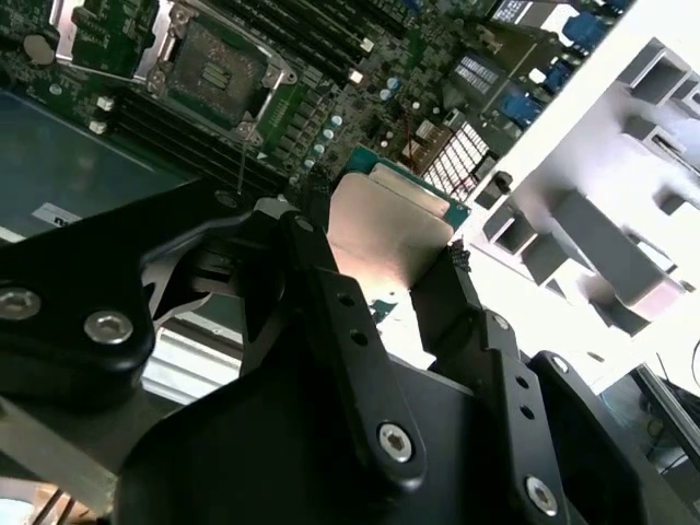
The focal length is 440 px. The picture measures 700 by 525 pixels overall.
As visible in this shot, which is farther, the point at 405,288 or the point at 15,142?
the point at 15,142

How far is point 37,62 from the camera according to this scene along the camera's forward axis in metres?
0.307

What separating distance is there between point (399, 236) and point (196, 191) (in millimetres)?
68

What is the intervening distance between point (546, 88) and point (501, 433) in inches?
7.66

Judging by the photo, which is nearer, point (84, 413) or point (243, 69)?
point (84, 413)

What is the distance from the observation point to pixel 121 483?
0.054m

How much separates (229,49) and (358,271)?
0.236 metres

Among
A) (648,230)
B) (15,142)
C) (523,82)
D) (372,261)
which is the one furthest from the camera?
(648,230)

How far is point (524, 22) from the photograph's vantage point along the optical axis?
0.302 m

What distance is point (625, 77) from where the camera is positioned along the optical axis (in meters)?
0.304

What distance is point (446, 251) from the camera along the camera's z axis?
0.477ft

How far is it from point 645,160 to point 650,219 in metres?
0.061

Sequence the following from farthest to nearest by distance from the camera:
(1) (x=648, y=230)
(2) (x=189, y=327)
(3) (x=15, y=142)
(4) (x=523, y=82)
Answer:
1. (1) (x=648, y=230)
2. (3) (x=15, y=142)
3. (2) (x=189, y=327)
4. (4) (x=523, y=82)

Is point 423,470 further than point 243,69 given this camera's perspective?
No

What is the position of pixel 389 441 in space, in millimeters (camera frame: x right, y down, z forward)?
(6, 26, 63)

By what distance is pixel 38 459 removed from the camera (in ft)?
0.198

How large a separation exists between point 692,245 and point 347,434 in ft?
1.565

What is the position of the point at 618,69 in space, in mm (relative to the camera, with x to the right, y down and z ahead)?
(111, -78, 176)

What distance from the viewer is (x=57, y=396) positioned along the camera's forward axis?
2.32 inches

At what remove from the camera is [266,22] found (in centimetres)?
29.9

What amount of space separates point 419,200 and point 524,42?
139 millimetres

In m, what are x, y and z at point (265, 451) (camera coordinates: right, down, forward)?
(-0.012, 0.027, 0.060)

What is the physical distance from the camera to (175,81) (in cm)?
31.7
